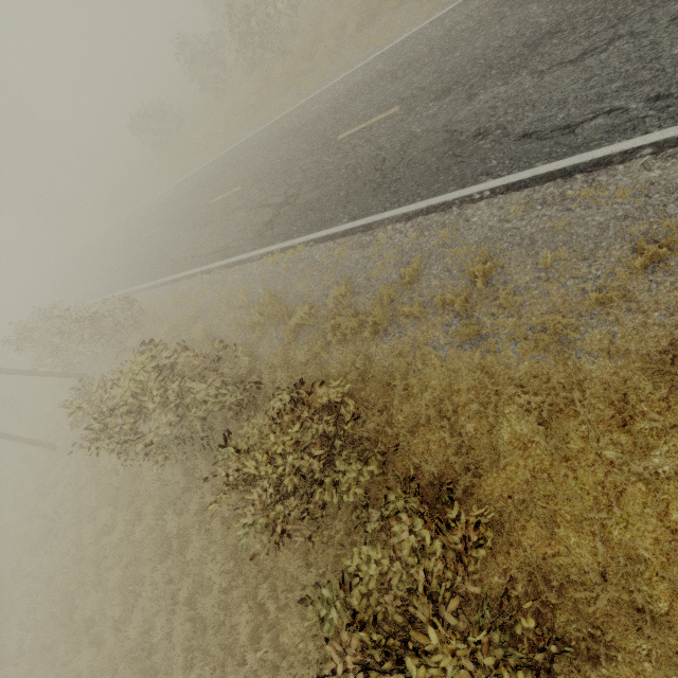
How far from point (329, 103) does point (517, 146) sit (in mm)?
8150

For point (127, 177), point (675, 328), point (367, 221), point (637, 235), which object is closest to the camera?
point (675, 328)

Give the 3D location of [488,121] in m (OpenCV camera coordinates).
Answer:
(3.31, -4.81, 7.49)

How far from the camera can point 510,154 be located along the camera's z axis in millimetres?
6906

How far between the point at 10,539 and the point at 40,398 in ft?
25.1

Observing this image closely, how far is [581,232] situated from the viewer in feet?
18.8

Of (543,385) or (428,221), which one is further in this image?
(428,221)

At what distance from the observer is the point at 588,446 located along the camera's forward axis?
189 inches

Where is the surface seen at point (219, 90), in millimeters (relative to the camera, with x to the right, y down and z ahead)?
(-7515, -15664, 21375)

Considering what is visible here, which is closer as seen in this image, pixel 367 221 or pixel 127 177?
pixel 367 221

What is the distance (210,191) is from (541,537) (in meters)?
17.5

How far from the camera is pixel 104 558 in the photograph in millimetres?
10680

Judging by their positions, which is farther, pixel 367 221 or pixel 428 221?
pixel 367 221

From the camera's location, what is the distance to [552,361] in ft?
17.6

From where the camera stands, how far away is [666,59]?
568 cm

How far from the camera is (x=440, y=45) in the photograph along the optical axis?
31.4ft

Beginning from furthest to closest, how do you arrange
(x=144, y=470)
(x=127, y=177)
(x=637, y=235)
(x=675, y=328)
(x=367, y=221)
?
(x=127, y=177)
(x=144, y=470)
(x=367, y=221)
(x=637, y=235)
(x=675, y=328)

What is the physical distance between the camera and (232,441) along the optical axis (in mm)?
5211

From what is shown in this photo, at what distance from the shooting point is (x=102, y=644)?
9.47 meters

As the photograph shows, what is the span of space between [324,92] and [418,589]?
604 inches

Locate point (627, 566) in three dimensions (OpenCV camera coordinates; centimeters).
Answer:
(348, 274, 408)

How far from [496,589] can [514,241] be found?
5.73 meters
